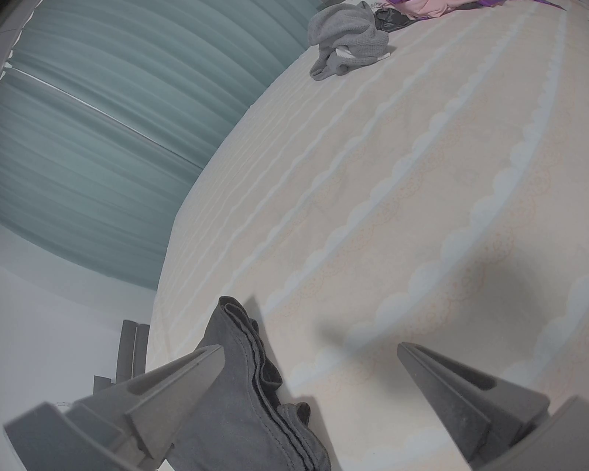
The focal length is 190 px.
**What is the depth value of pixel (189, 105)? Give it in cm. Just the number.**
111.7

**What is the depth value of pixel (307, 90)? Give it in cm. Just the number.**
40.4

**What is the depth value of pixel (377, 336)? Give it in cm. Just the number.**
10.2

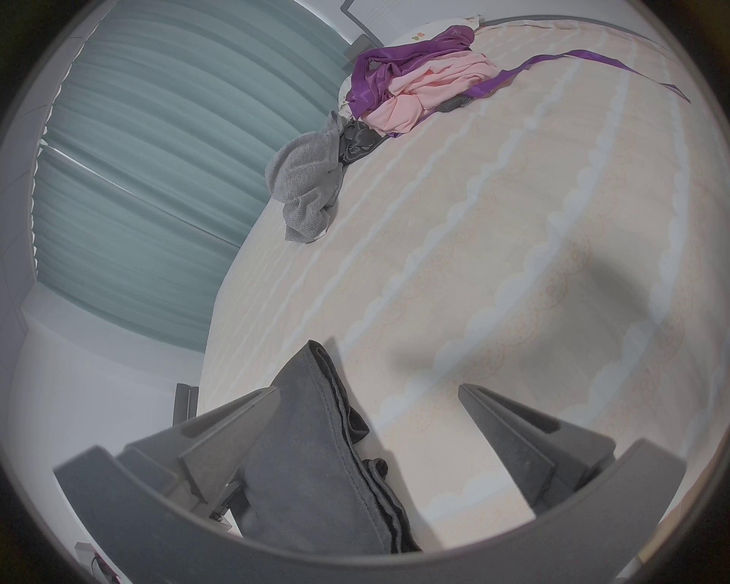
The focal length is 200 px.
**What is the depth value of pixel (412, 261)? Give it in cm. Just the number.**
16.5

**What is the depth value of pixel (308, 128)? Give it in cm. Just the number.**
106.7

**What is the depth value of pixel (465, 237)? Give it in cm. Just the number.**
13.7

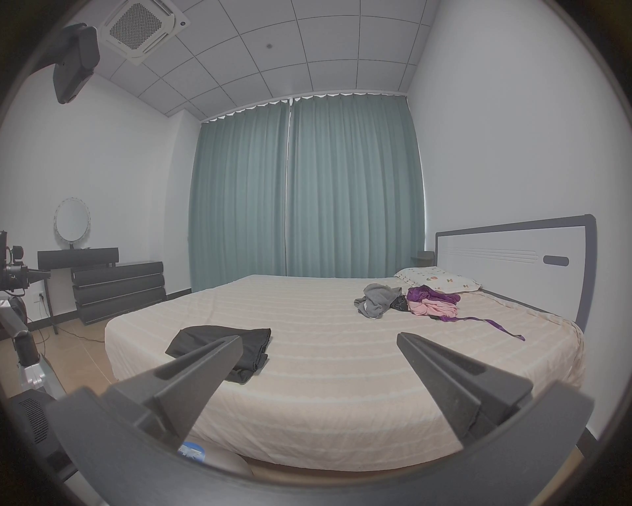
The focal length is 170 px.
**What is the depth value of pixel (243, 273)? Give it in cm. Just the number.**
216.8

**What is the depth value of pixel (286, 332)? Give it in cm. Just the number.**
59.7

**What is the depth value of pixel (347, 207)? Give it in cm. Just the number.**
191.8

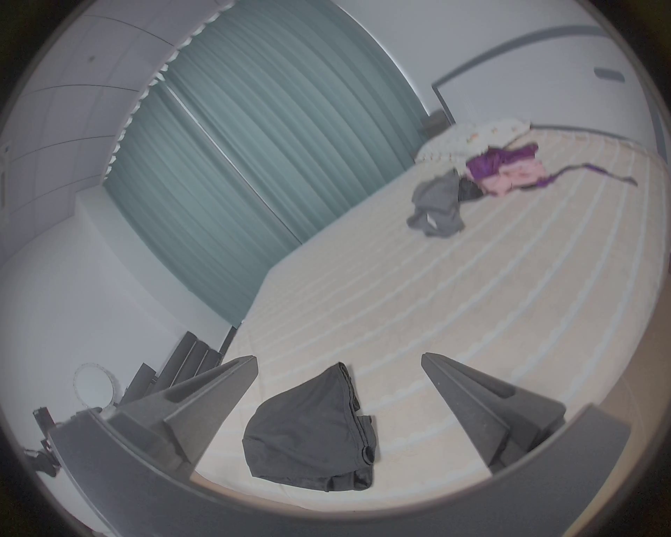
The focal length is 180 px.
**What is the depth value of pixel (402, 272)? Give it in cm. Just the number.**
47.4

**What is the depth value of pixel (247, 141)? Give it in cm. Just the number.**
126.1

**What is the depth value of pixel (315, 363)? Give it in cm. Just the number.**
42.9

